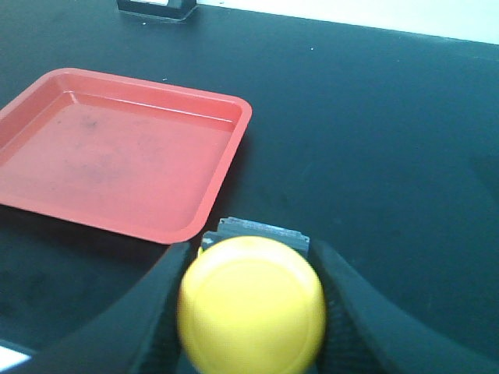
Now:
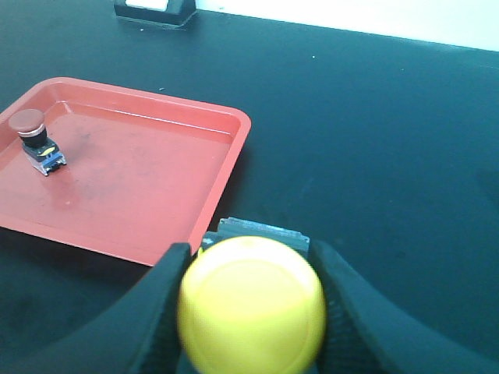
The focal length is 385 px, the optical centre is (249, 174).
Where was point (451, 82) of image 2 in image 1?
[445, 72]
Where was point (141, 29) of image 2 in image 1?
[143, 23]
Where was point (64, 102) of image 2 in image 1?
[70, 92]
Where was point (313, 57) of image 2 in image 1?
[311, 49]
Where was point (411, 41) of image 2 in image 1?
[406, 34]
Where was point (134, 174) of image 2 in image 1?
[140, 160]
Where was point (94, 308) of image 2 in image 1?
[105, 283]
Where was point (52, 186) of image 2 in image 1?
[62, 171]
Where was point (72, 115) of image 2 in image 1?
[78, 105]
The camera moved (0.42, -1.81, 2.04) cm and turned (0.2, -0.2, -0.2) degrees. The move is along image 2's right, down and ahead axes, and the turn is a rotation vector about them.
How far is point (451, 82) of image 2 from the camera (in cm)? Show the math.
Match in image 1: (445, 72)
Lens distortion: small
With the camera's turn undone = (445, 72) rotated by (-0.2, 0.2, 0.2) degrees = (447, 74)
Shift in y = 74 − 82 = -8 px, too small to triangulate
Estimated depth ≈ 66.1 cm
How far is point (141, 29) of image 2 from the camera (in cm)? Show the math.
Match in image 1: (143, 23)
Lens distortion: small
With the camera's turn undone = (143, 23) rotated by (-0.2, 0.2, 0.2) degrees = (145, 24)
Shift in y = 24 − 29 = -5 px, too small to triangulate
Estimated depth ≈ 77.5 cm
